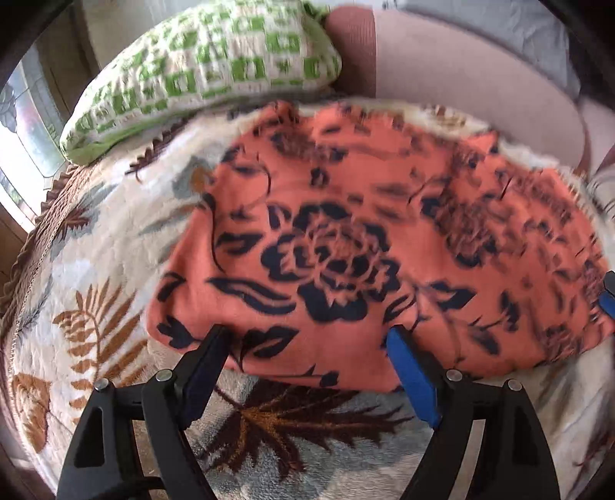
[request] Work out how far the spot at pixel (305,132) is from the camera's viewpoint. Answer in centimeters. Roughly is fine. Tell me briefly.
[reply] The range from the camera to the spot at pixel (305,132) is 23 cm.
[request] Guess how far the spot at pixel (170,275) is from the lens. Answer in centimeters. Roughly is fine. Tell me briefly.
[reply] Looking through the camera, the spot at pixel (170,275) is about 12 cm away.
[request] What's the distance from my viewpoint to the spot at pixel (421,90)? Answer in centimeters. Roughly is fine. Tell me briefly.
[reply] Measured from the camera, the spot at pixel (421,90) is 30 cm away.
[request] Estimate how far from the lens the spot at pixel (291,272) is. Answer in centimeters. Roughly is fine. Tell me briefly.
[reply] The depth of the spot at pixel (291,272) is 12 cm.
